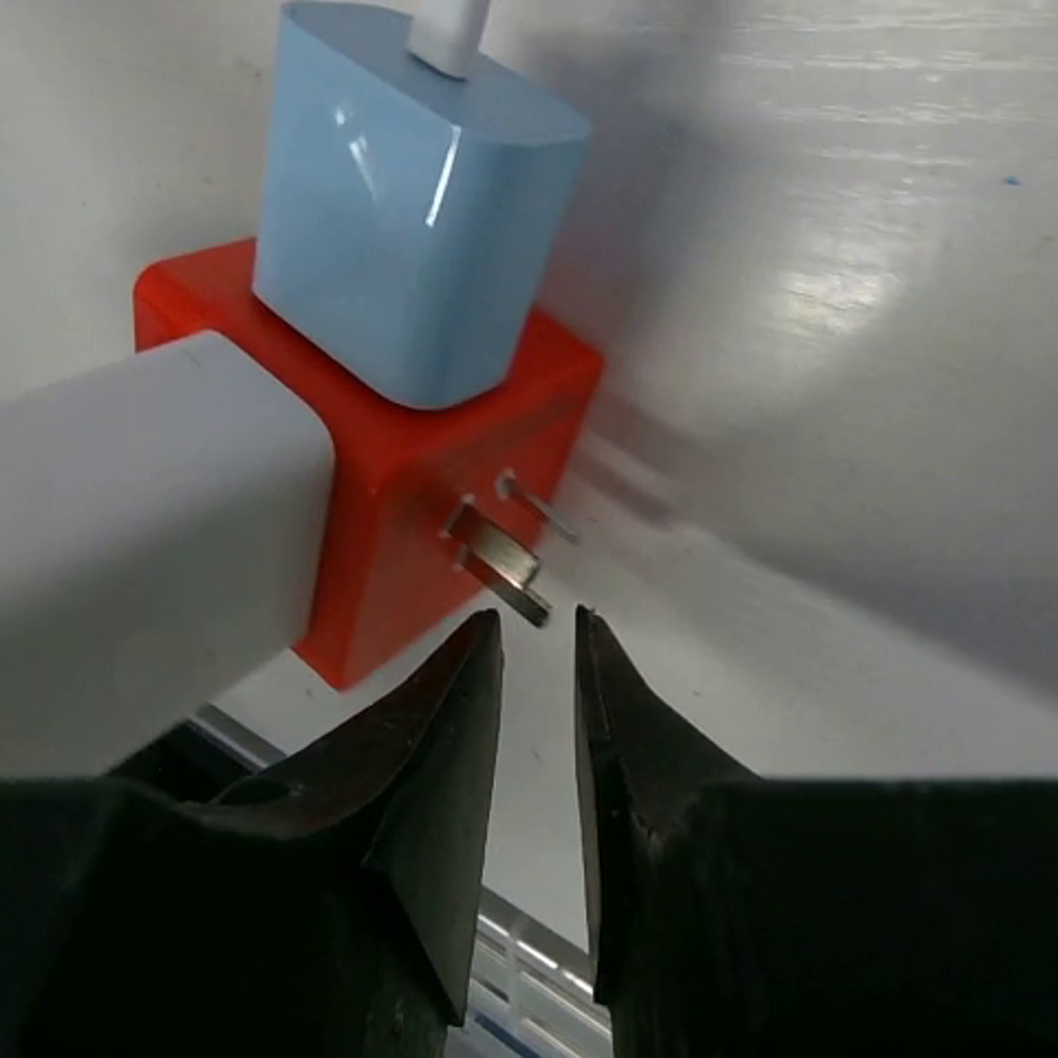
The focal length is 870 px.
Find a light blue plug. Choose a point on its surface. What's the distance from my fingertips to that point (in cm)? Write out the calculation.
Where the fingertips would meet: at (535, 632), depth ≈ 14.9 cm
Light blue plug: at (419, 186), depth ≈ 10.9 cm
Ahead = object depth − fingertip depth = 10.9 − 14.9 = -4.0 cm
Right of the fingertips ≈ -1.3 cm
Down from the fingertips ≈ -6.1 cm
Distance = √(ahead² + right² + down²) = √((-4.0)² + (-1.3)² + (-6.1)²) = 7.4 cm
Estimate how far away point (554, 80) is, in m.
0.144
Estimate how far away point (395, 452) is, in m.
0.126
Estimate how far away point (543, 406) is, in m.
0.151
